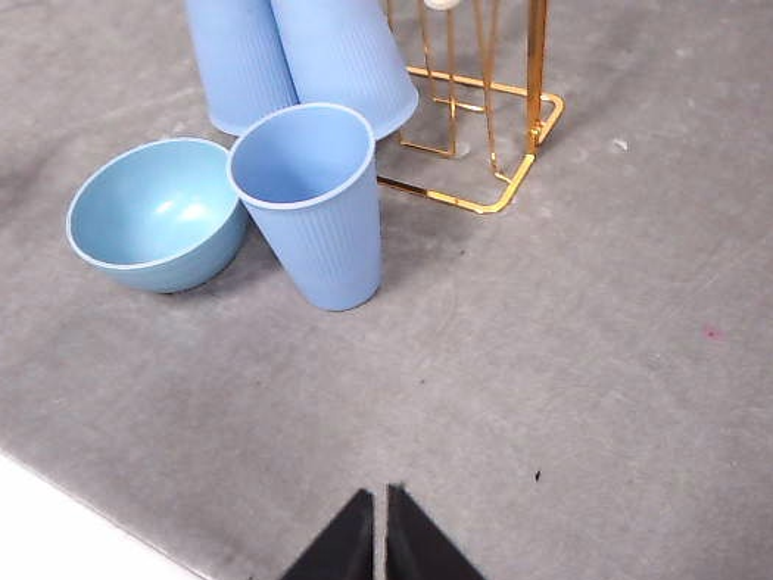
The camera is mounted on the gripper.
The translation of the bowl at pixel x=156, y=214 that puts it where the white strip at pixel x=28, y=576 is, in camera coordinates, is 1.2 in to the left, 8.8 in down and 4.7 in back.
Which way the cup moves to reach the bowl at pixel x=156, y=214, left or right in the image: left.
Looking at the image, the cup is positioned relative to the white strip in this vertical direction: up.
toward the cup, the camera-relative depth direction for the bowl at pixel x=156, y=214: closer
